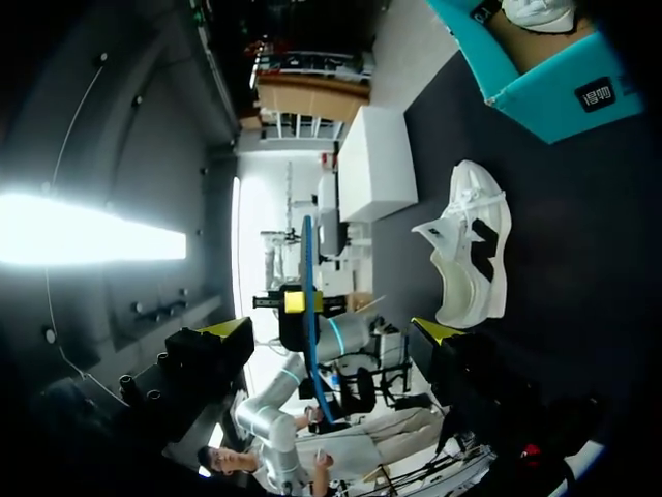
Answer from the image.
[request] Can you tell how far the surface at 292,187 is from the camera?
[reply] 4.68 m
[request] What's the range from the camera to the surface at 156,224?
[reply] 2.64 m
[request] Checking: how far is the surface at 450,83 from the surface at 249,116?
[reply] 4.74 m
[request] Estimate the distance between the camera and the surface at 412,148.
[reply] 0.57 m
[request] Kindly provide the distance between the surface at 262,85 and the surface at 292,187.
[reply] 2.44 m
